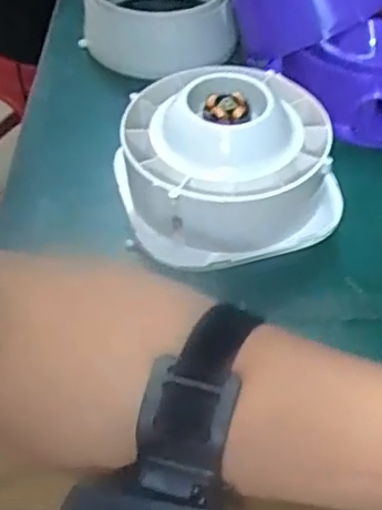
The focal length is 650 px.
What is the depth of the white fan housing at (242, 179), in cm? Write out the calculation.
Endpoints: (113, 175), (335, 175)
True size: about 13.9 cm
Size in pixels = 335 - 113 = 222 px
Distance = focal length * true size / size in pixels = 650 * 13.9 / 222 = 40.7 cm
